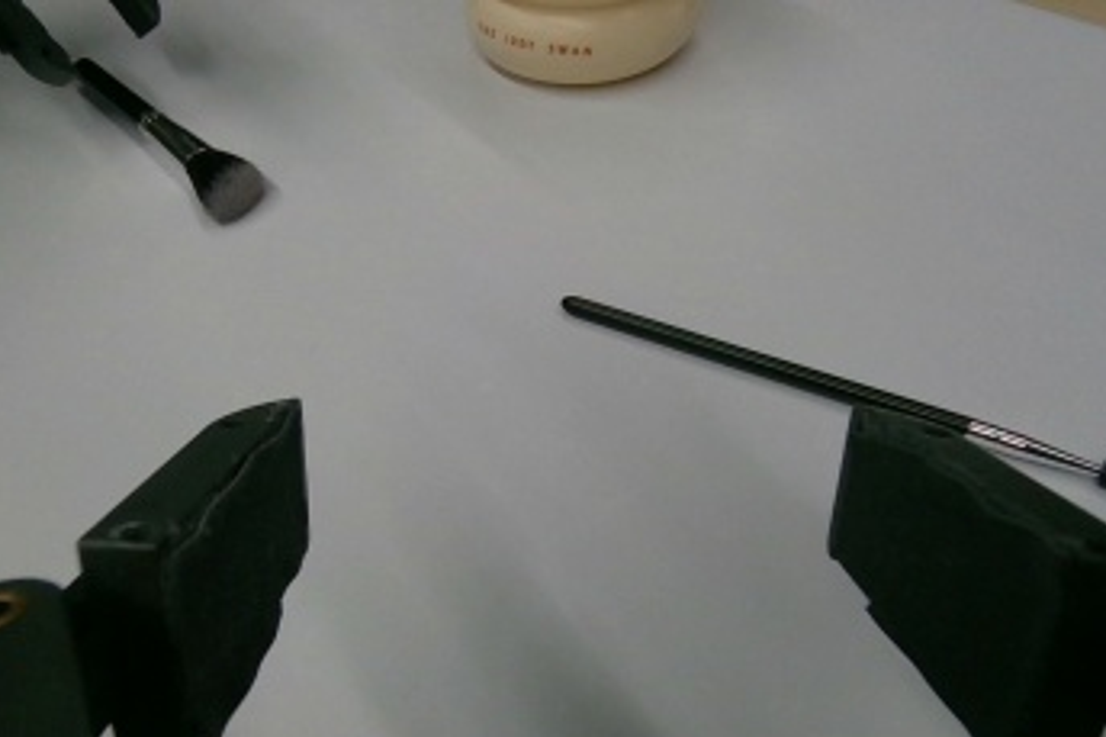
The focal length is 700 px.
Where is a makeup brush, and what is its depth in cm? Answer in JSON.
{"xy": [223, 175], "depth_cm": 26.0}
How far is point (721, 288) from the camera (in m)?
0.22
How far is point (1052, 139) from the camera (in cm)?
25.2
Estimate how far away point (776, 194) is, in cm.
24.6
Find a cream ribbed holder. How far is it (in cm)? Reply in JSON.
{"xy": [561, 40], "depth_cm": 27.5}
